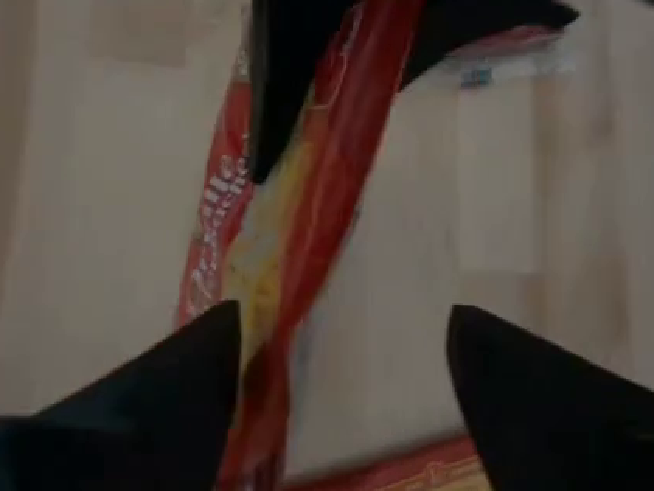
**Question:** Tell me if the spot at (114, 34) is nearer to the camera than 0.1 m.
**Answer:** no

**Question:** At what distance from the camera does the spot at (395, 438) appear?
**Answer:** Somewhere near 0.225 m.

**Question:** Quick one: depth of the spot at (126, 86)?
**Answer:** Somewhere near 0.224 m.

